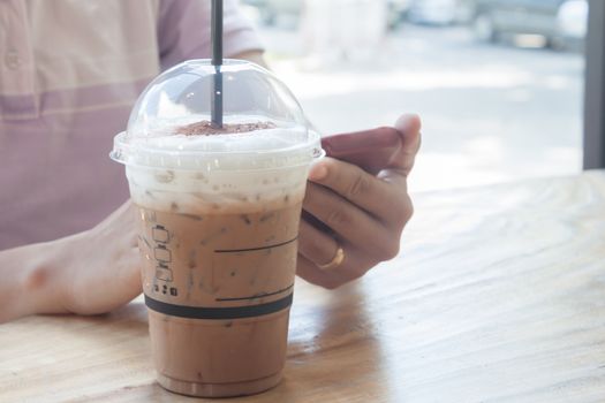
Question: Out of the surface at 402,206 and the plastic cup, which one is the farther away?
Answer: The surface at 402,206, by depth.

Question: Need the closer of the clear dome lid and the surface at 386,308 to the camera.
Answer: The closer one is the clear dome lid.

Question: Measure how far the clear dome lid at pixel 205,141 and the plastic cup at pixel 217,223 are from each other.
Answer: That's roughly 1.6 in.

